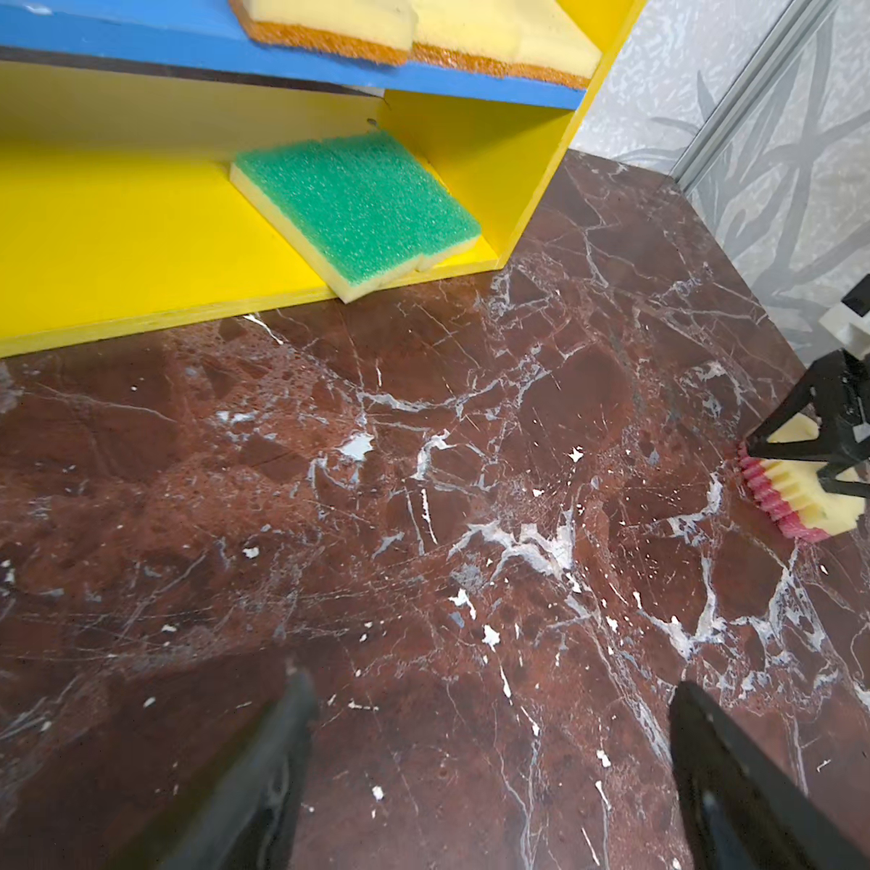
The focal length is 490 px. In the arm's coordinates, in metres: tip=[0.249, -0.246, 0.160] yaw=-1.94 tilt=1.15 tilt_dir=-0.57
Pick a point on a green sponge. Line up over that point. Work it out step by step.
Green sponge: at (349, 197)
Spot straight below the gripper: (336, 774)
Gap right in the picture ≈ -0.054 m (measured parallel to the ground, though from here the point appears right of the landing spot)
Gap up in the picture ≈ 0.312 m
Picture right, in the arm's axes = (cos(yaw), sin(yaw)) = (cos(-1.94), sin(-1.94)) = (-0.361, -0.933)
Picture up, in the arm's axes = (-sin(yaw), cos(yaw)) = (0.933, -0.361)
Move = gap right × picture right + gap up × picture up = -0.054 × (-0.361, -0.933) + 0.312 × (0.933, -0.361) = (0.311, -0.062) m
Goal = tip + move = (0.249, -0.246) + (0.311, -0.062) = (0.560, -0.308) m
Distance to move = √(0.311² + (-0.062)²) = 0.317 m
Already lined up (within 0.02 m)? 0.317 ≥ 0.02, so no
